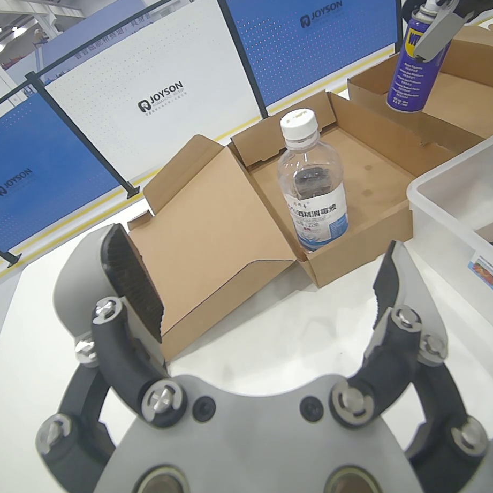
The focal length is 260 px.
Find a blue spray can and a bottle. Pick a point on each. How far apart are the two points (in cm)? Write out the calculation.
Blue spray can: at (414, 80), depth ≈ 26.1 cm
Bottle: at (309, 170), depth ≈ 23.5 cm
Difference in the image plane ≈ 15.6 cm
Depth difference = 26.1 − 23.5 = 2.6 cm
Distance = √(difference in the image plane² + depth difference²) = √(15.6² + 2.6²) = 15.8 cm
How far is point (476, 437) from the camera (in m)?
0.058
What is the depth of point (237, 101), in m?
2.327
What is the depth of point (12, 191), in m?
2.192
